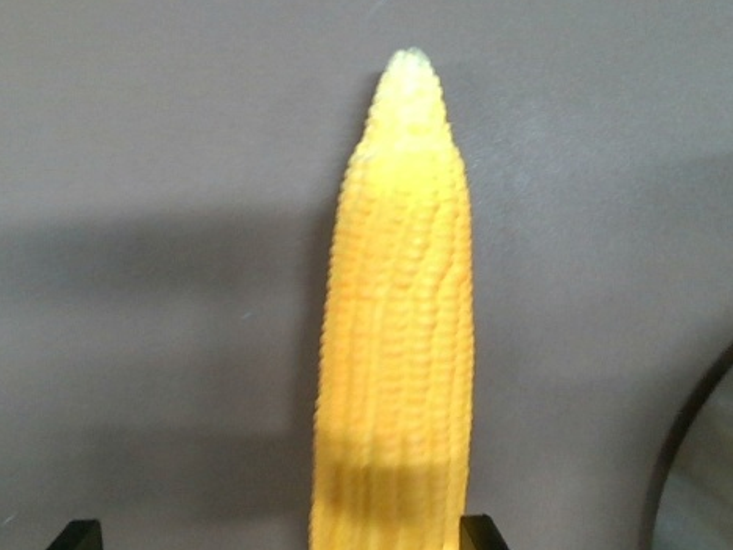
How much distance lies between the spot at pixel <487, 452> and the corn at <392, 367>, point to point? (in cm)
Around 7.7 centimetres, point to point.
How much distance lies between the spot at pixel <505, 527> and the spot at pixel <630, 538>, point to point? (in cm)
Around 4.8 centimetres, point to point.
How much distance lies between the spot at pixel <497, 146> and the spot at pixel <415, 326>, point to point? (in cm)
Around 8.0 centimetres, point to point.
How much distance lies between the spot at pixel <191, 326> and the spot at pixel <157, 519>, point to point? (in cm)
Around 7.6 centimetres, point to point.
Is the corn at <392, 367> at less than 9 centimetres from the camera? (Y/N)
N
